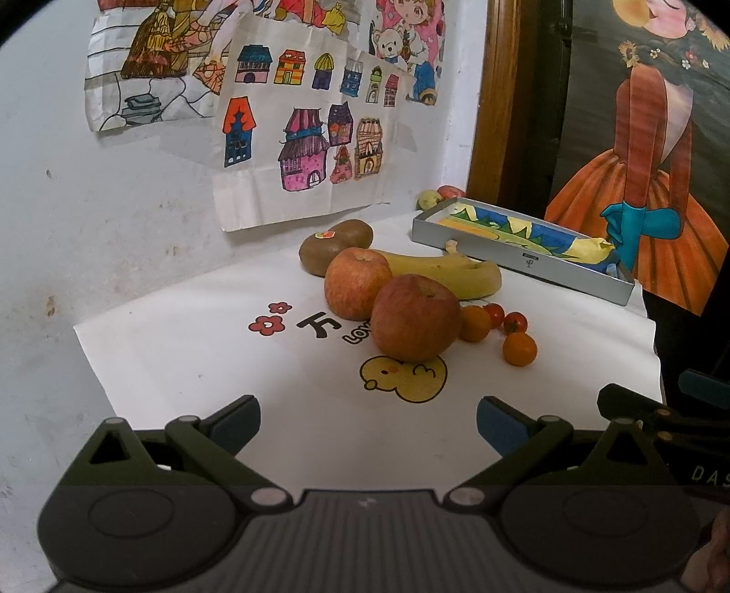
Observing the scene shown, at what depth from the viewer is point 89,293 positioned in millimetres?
242

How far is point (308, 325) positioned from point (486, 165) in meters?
0.616

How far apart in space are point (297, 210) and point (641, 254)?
89.9 cm

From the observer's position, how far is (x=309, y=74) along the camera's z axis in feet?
1.101

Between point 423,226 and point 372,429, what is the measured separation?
36.6 cm

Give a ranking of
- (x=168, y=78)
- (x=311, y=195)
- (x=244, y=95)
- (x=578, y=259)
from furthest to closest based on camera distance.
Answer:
(x=578, y=259), (x=311, y=195), (x=244, y=95), (x=168, y=78)

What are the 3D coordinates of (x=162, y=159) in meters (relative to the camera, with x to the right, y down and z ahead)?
(-0.201, -0.153, 0.258)

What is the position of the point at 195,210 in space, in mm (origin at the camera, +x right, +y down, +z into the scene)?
(-185, -113, 314)

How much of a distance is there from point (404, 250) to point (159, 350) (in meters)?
0.347

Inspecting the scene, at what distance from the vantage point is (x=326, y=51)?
33.4 centimetres

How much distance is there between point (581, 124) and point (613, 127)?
0.093 m

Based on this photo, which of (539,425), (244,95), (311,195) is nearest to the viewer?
(539,425)

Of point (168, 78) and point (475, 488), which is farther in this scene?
point (168, 78)

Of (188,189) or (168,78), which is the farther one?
(188,189)

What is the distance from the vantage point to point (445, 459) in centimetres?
18.7

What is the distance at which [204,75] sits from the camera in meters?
0.246

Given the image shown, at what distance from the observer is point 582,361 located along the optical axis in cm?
28.3

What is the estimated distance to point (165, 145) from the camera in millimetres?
254

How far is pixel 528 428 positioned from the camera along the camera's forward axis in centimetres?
9.8

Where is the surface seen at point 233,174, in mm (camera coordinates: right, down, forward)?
(-151, -159, 334)

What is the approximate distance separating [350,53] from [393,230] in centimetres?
29.8

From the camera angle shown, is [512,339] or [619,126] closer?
[512,339]

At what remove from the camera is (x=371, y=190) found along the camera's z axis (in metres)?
0.545
